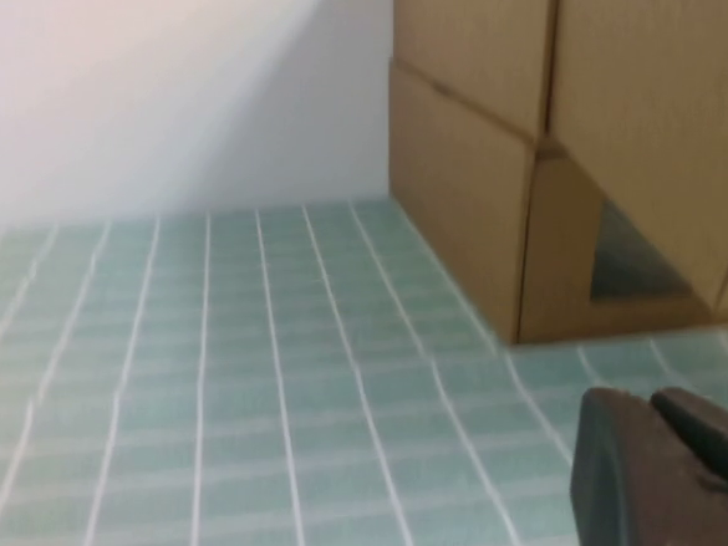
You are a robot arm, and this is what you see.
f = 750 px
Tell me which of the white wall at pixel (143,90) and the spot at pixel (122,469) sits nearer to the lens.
The spot at pixel (122,469) is nearer.
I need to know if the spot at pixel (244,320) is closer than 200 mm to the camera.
no
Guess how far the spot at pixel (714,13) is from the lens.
Roughly 26.9 cm from the viewpoint.
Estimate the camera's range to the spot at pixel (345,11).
Roughly 67.1 cm.
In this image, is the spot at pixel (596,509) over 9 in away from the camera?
no
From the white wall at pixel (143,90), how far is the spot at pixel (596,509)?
Looks like 64.0 cm.
